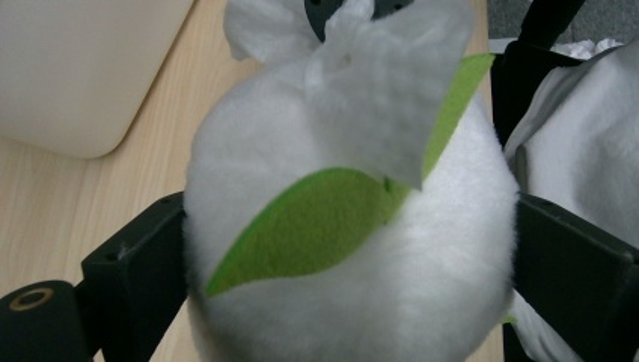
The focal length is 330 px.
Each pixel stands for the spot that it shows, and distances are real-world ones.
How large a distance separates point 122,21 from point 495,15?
3.572ft

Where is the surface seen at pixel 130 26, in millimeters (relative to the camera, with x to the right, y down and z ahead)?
(-151, -123, 258)

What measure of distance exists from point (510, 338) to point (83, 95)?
48.7cm

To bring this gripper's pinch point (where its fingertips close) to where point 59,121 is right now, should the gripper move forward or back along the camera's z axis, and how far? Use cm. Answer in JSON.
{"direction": "forward", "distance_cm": 11.9}

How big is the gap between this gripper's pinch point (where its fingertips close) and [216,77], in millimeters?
251

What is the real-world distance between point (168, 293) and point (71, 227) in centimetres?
28.7

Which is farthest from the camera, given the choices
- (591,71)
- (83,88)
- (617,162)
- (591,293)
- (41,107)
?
(591,71)

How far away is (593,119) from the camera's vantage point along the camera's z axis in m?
0.318

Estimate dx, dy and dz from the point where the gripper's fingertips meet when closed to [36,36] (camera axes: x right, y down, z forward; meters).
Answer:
(-0.180, -0.094, 0.082)

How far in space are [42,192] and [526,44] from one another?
2.105 feet

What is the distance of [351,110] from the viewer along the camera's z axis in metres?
0.081

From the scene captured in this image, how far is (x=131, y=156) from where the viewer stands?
0.303m

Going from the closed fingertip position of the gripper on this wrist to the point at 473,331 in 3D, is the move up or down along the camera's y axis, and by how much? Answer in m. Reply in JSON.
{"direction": "down", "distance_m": 0.031}

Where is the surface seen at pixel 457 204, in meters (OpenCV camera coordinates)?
(0.031, 0.005, 0.074)

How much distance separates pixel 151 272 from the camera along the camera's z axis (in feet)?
0.228

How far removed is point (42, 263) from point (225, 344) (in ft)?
1.023

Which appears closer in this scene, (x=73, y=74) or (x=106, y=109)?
(x=73, y=74)

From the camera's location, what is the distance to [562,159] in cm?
32.3

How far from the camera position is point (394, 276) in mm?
68

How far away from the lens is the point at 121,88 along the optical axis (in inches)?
10.69

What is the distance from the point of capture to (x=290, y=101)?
0.078 meters

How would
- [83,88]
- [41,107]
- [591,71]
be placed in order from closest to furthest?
[41,107], [83,88], [591,71]

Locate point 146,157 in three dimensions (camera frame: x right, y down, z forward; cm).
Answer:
(-16.0, -2.2, 30.1)

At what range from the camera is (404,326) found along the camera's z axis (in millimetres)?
66

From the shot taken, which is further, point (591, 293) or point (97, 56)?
point (97, 56)

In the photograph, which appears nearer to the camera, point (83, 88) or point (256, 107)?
point (256, 107)
